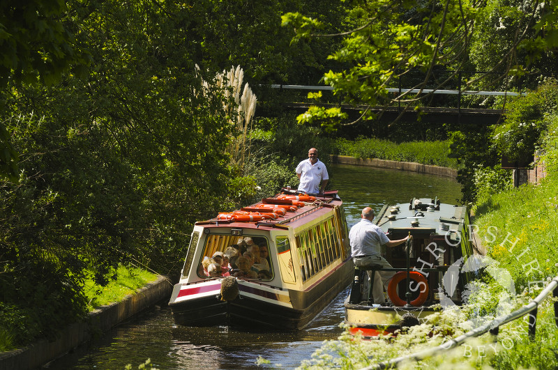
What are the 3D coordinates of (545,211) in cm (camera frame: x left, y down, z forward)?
(-504, 50, 1409)

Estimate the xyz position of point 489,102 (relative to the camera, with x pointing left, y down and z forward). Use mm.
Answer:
(-8657, -3406, 30578)

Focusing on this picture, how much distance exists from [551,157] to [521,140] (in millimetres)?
4239

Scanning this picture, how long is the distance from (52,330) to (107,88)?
13.0 ft

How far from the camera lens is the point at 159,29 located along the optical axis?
1332 centimetres

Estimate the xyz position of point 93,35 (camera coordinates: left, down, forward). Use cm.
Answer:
(296, -239, 1188)

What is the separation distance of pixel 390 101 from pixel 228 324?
5.99 m

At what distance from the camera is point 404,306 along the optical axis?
10.2 meters

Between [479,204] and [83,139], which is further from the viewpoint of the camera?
[479,204]

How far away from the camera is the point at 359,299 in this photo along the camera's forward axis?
35.5ft

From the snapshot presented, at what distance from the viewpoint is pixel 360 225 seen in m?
11.0

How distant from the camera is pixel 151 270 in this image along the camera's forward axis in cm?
1482

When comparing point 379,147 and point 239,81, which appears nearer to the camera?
point 239,81

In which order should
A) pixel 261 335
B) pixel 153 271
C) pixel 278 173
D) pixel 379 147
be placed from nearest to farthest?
pixel 261 335 < pixel 153 271 < pixel 278 173 < pixel 379 147

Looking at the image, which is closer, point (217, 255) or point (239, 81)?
point (217, 255)

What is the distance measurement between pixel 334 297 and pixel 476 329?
1071 cm

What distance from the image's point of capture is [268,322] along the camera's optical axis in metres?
11.9

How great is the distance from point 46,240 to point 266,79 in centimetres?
2644

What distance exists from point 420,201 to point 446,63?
695cm

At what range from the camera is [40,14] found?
6391mm

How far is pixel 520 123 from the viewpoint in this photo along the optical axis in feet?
72.0

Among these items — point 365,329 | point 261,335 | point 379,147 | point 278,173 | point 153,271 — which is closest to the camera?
point 365,329

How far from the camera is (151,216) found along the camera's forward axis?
13.4 meters
